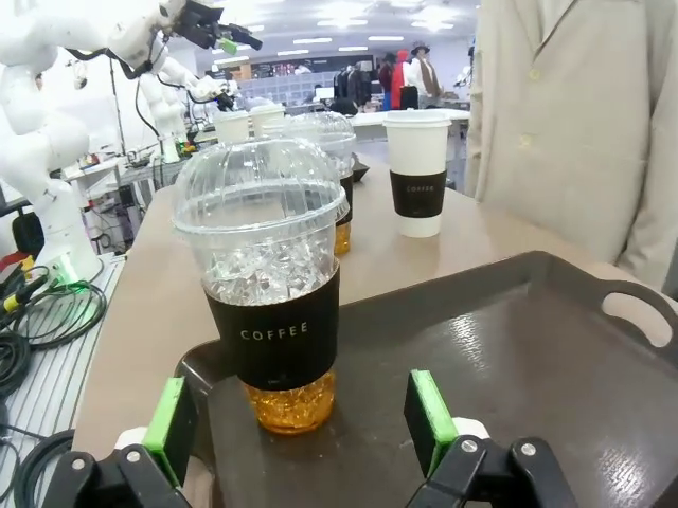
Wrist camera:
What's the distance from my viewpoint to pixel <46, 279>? 78.7 cm
